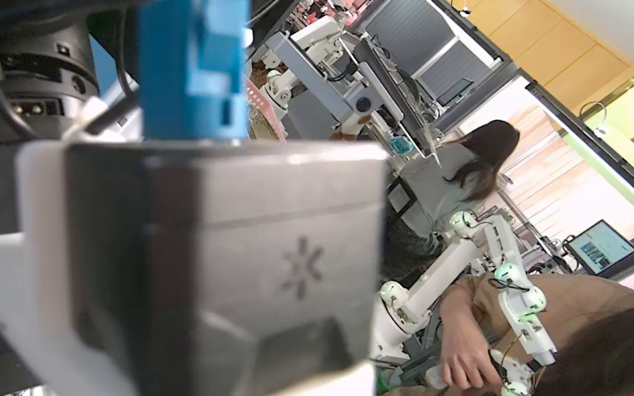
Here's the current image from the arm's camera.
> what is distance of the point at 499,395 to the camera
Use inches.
34.8 inches
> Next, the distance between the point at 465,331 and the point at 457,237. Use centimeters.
15.8 centimeters
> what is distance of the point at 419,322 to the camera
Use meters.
0.940 meters
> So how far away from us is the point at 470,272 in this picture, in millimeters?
920 millimeters
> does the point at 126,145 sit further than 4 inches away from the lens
nope
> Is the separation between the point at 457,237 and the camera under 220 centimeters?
yep
